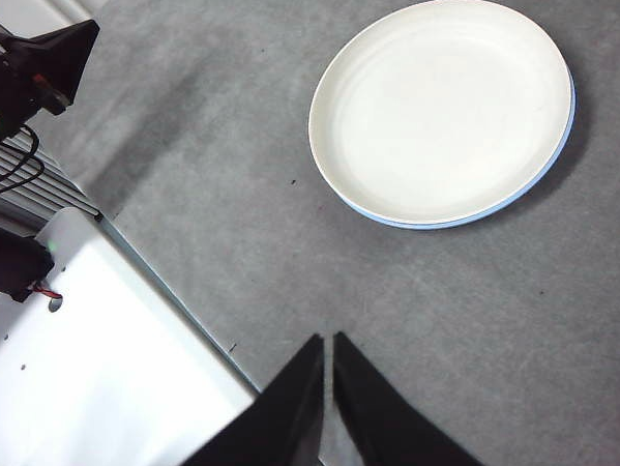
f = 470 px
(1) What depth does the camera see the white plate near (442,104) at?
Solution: 15.4 in.
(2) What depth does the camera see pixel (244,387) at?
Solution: 14.8 in.
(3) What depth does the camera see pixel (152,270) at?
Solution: 18.3 in.
